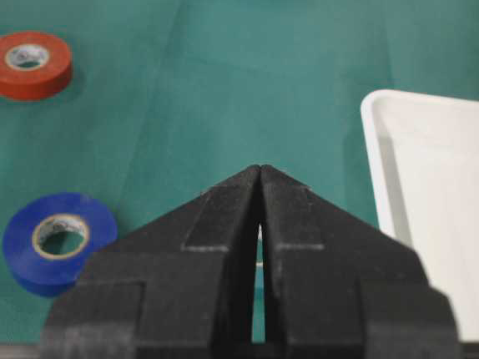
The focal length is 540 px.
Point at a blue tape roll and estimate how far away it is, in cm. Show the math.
Position in the image: (43, 273)
Opposite edges: (17, 279), (91, 198)
Size in the image = √((91 − 17)² + (279 − 198)²) = 110 px
Physical size ≈ 7.4 cm
Distance from the camera = focal length × physical size / size in the image = 540 × 7.4 / 110 = 36.3 cm
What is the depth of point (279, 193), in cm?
12.4
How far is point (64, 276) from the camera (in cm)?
34.8
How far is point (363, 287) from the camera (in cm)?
8.0
